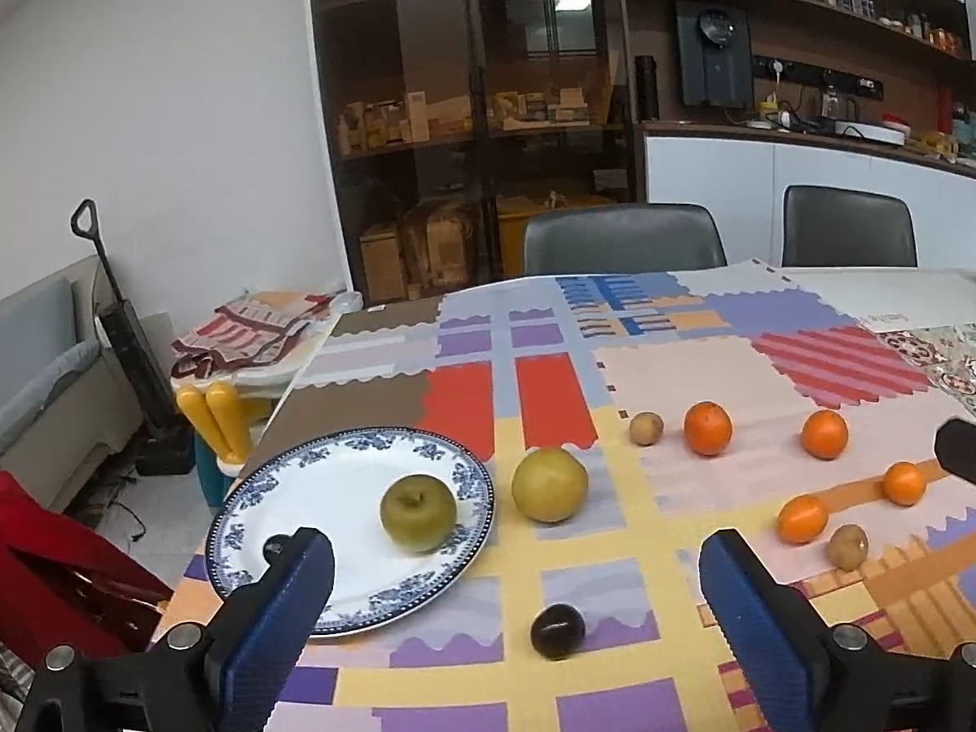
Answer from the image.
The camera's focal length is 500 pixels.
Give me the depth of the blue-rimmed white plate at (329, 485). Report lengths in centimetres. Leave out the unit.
37.5
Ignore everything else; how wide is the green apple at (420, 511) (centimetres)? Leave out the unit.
4.6
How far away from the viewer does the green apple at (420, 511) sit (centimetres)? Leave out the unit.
29.0
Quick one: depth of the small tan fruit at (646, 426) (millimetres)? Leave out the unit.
382
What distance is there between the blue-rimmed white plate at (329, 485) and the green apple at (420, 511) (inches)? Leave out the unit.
4.9
